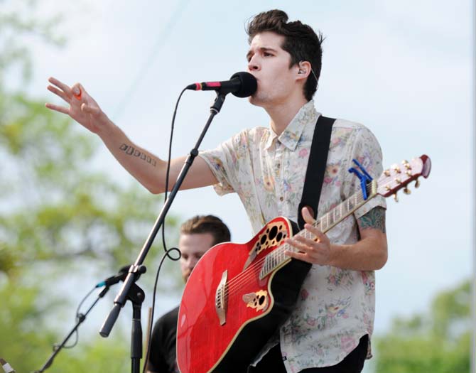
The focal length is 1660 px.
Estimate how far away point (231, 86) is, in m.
6.707
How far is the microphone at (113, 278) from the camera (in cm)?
734.8
